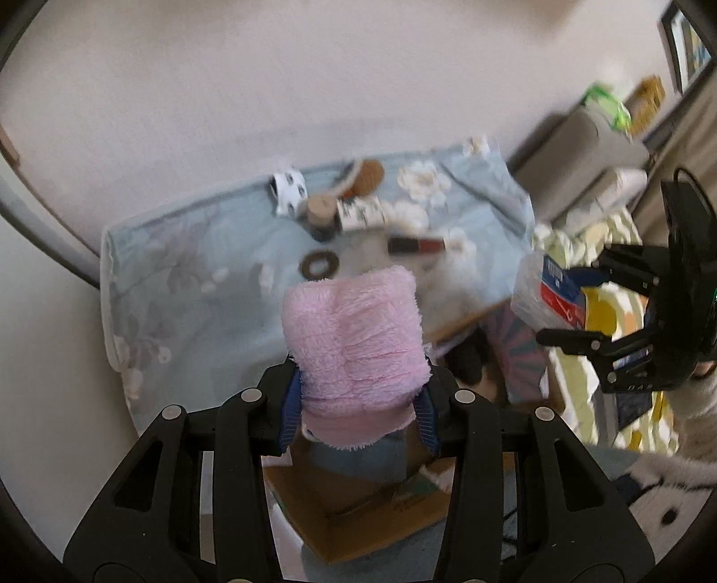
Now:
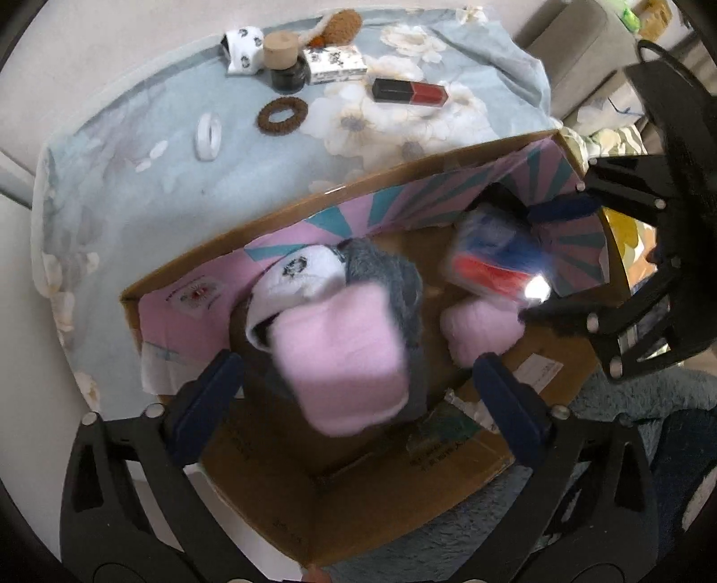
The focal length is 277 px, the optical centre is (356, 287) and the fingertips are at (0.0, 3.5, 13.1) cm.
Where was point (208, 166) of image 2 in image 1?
[265, 301]
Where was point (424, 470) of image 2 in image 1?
[402, 511]
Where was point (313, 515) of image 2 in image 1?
[329, 534]
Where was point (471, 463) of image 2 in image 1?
[430, 508]
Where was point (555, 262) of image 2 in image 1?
[511, 380]
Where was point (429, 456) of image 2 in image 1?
[406, 503]
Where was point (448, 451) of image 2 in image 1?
[418, 501]
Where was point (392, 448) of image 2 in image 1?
[382, 499]
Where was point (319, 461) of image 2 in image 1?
[333, 506]
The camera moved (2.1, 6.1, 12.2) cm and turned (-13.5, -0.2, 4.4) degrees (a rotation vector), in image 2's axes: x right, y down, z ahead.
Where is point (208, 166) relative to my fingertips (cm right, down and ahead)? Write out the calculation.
Same point in image 1: (265, 301)
Lens distortion: too large to triangulate
Estimated depth ≈ 21.6 cm
Right of the camera ≈ -14.0 cm
Down from the camera ≈ -11.4 cm
From the fingertips = (right, down, depth) − fingertips = (-14.0, -11.4, 21.6) − (0.0, 3.5, 13.1) = (-14.0, -14.9, 8.5) cm
Between the fingers? no
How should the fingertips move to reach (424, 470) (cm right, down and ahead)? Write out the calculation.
Same point in image 1: (402, 511)
Lens distortion: too large to triangulate
Estimated depth ≈ 14.8 cm
Right of the camera ≈ 4.4 cm
Down from the camera ≈ 11.9 cm
From the fingertips = (right, down, depth) − fingertips = (4.4, 11.9, 14.8) − (0.0, 3.5, 13.1) = (4.4, 8.4, 1.7) cm
Between the fingers? no
